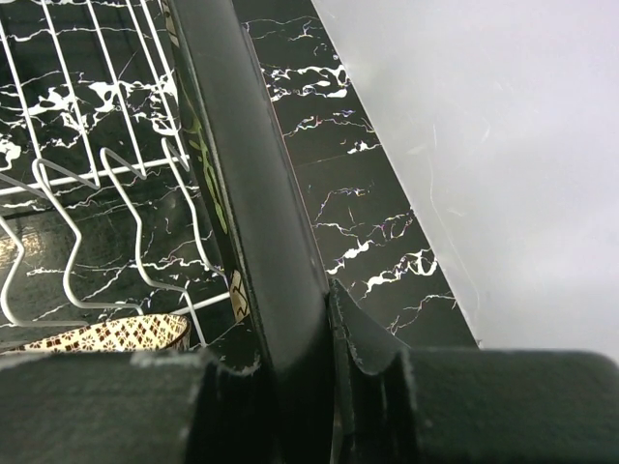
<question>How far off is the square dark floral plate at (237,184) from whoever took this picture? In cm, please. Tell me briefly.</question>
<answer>Its depth is about 9.5cm.</answer>
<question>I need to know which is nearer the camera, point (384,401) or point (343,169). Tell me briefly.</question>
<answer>point (384,401)</answer>
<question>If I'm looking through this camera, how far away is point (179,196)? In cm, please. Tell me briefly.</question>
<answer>I'd estimate 30.2cm.</answer>
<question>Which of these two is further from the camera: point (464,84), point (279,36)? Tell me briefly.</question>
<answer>Point (279,36) is the farther one.</answer>
